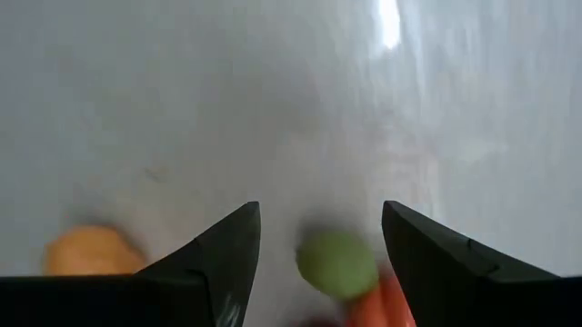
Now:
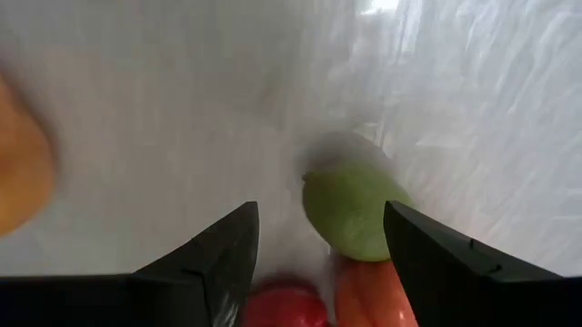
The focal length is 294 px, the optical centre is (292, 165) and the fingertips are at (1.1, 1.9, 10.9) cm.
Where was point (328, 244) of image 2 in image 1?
[327, 295]
